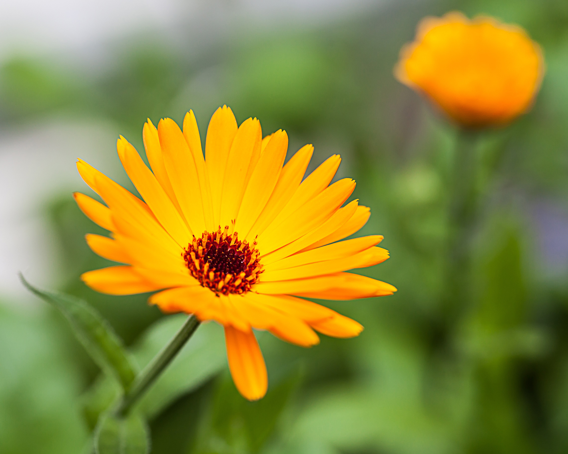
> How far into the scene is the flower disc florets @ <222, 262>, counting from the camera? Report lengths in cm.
Around 15.9 centimeters
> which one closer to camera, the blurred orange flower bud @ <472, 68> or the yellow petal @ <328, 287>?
The yellow petal
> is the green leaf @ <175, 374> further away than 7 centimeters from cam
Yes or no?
Yes
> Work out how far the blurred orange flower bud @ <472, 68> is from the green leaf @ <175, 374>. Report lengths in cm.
Around 11.7 centimeters
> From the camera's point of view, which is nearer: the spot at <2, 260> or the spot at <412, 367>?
The spot at <412, 367>
